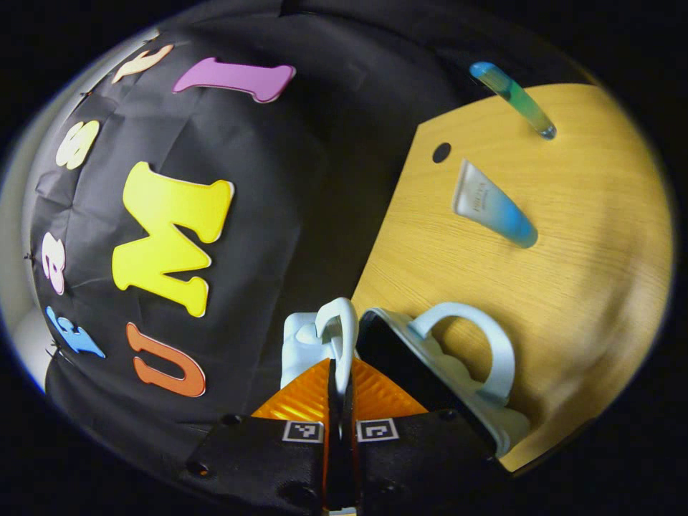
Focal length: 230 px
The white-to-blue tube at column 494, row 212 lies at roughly 15.2 centimeters from the camera.
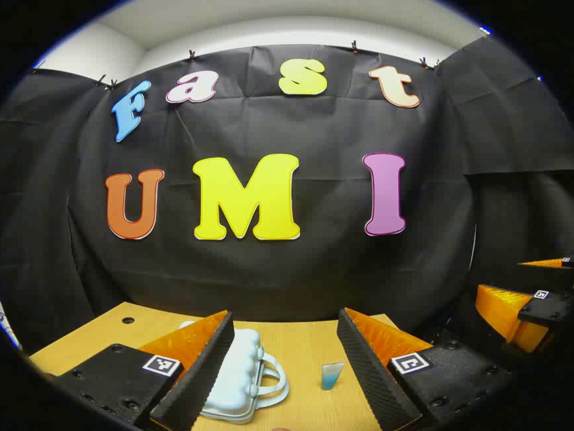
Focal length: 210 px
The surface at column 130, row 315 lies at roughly 53.9 centimeters from the camera.
